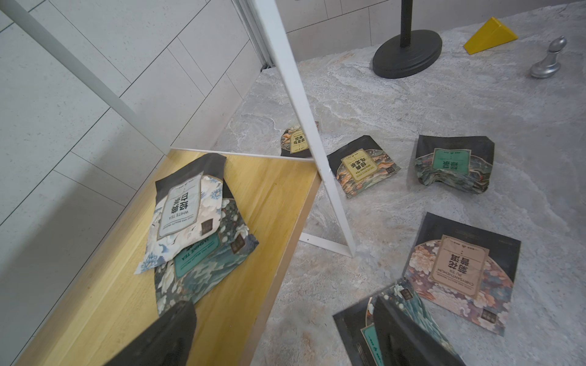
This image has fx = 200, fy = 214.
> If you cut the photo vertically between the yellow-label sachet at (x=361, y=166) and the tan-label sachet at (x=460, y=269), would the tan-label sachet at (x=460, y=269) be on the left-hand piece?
No.
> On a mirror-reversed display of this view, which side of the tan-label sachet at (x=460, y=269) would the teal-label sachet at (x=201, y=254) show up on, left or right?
Right.
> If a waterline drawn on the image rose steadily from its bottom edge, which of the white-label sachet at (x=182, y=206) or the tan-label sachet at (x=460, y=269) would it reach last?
The white-label sachet.
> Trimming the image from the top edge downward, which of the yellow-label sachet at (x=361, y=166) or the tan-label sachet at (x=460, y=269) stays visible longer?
The tan-label sachet.
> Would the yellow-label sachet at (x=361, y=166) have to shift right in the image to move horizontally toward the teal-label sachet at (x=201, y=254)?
No.
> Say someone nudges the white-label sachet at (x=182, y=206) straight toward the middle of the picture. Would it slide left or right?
Right.
